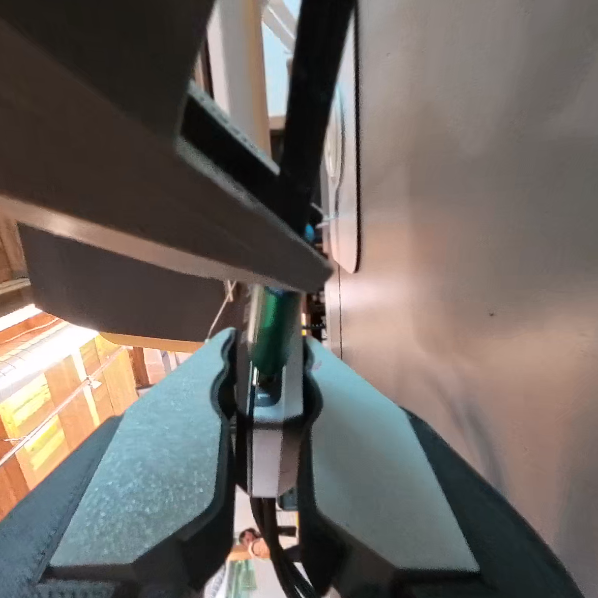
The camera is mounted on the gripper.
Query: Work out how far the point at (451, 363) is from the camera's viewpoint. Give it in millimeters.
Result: 163
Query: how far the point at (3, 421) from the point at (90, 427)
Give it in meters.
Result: 1.448
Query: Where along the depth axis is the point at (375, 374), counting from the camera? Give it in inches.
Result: 12.2
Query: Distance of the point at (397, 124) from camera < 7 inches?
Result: no
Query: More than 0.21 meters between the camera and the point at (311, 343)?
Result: no
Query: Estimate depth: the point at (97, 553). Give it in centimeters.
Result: 5.7
